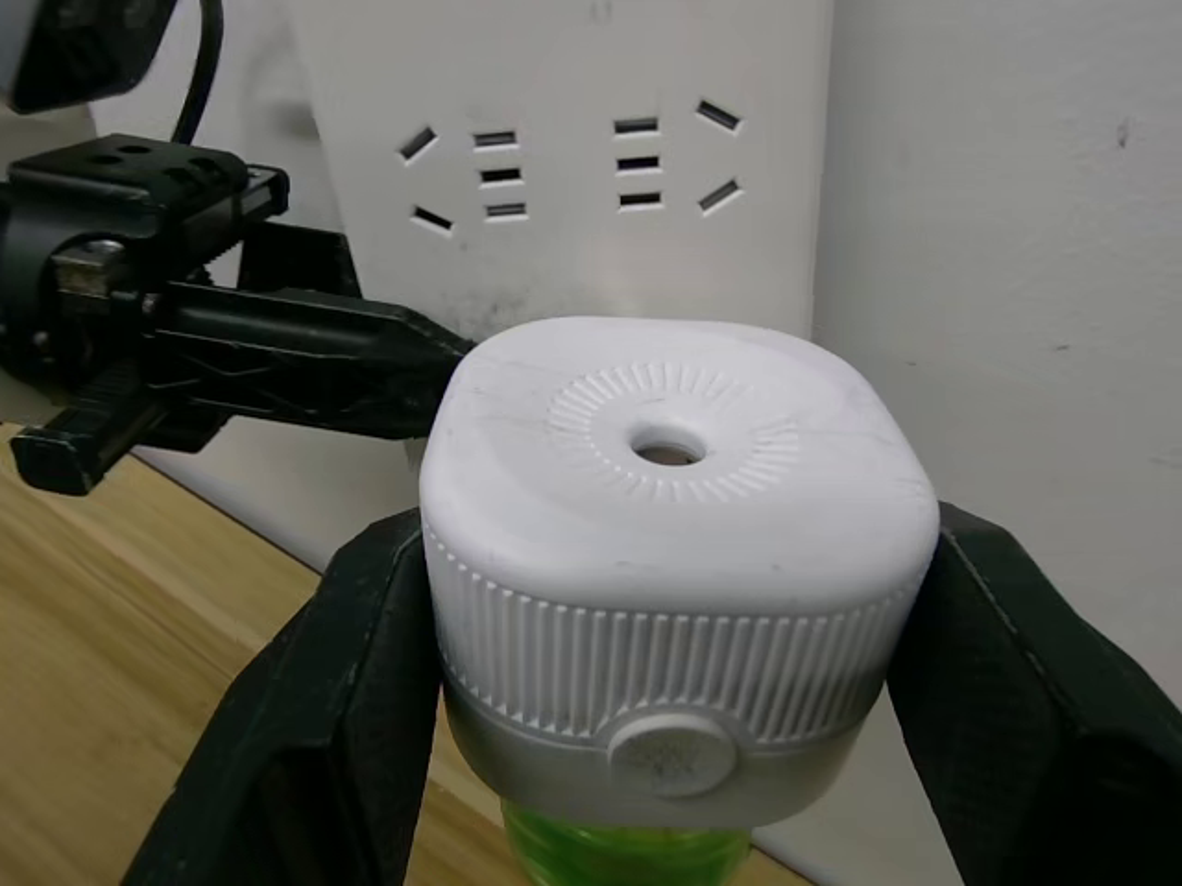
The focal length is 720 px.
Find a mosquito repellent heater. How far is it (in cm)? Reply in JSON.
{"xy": [678, 556], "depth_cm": 6.7}
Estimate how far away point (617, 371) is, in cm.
9.8
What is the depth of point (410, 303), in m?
0.139
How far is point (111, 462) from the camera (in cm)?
12.9
